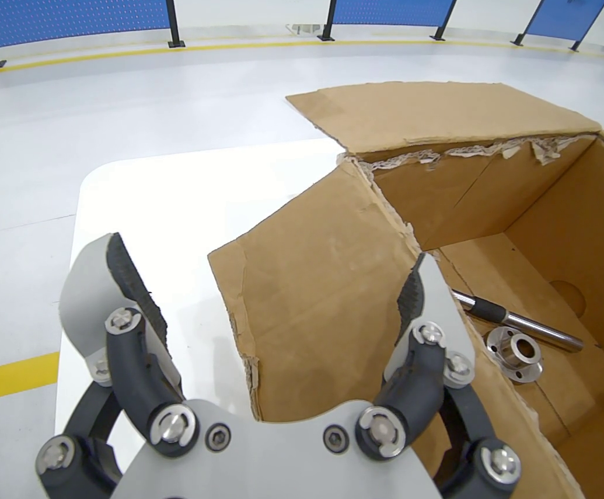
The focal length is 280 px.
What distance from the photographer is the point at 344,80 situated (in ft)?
6.915

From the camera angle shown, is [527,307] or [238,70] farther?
[238,70]

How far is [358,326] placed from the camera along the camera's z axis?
0.126 meters

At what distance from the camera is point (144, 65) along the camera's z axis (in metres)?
1.833

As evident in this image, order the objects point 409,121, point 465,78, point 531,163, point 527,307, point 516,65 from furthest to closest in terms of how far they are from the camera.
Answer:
point 516,65 > point 465,78 > point 527,307 > point 531,163 > point 409,121

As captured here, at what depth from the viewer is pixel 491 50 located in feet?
10.371

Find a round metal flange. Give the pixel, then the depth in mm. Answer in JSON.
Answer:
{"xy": [516, 353], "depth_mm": 272}

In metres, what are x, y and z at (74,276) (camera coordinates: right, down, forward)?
(-0.072, 0.009, 0.080)

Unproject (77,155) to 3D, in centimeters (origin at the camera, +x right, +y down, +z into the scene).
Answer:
(-110.9, -46.7, 124.0)

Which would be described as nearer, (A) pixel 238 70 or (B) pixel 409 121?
(B) pixel 409 121

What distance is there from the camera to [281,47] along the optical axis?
7.625 ft

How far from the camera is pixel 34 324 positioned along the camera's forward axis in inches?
31.61

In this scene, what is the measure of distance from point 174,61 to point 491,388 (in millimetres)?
2540

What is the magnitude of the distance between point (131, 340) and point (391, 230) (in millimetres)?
118

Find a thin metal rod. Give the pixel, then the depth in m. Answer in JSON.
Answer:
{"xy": [519, 323], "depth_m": 0.301}

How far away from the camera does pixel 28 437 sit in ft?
2.122

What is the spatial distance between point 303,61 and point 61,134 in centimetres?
181.5

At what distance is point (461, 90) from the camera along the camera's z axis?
28.5cm

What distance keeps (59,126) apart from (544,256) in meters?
2.010
